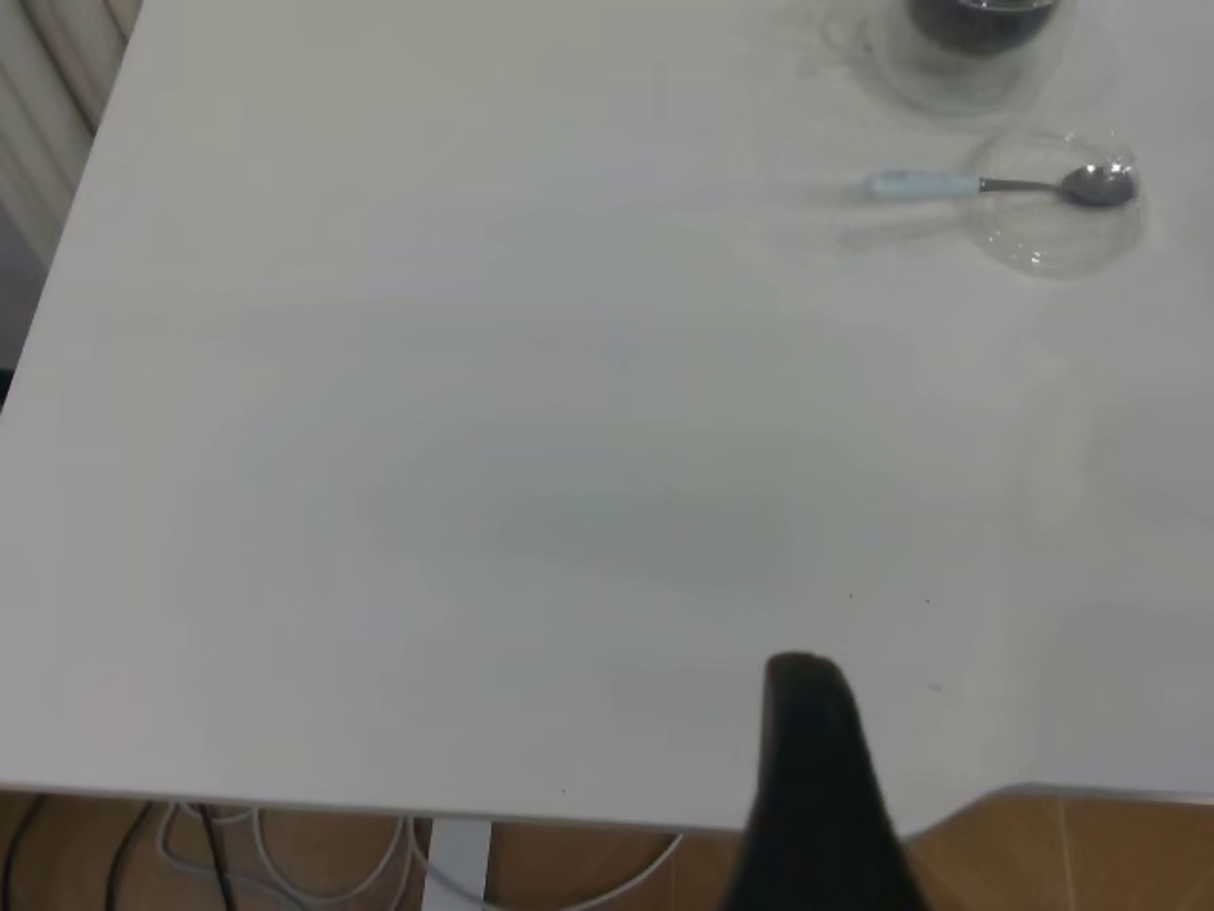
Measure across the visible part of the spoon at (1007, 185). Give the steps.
Actual span ≈ 12.9 cm
Opposite edges: (865, 185), (1137, 185)
Apparent span = 1137 - 865 = 272 px
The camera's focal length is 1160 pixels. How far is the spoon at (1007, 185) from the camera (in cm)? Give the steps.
Distance = focal length · actual span / apparent span = 1160 · 12.9 / 272 = 55.0 cm
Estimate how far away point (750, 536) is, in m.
0.49
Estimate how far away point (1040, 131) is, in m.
0.58
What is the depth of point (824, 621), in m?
0.48
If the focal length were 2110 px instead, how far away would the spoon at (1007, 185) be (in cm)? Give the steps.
Distance = focal length · actual span / apparent span = 2110 · 12.9 / 272 = 100.1 cm
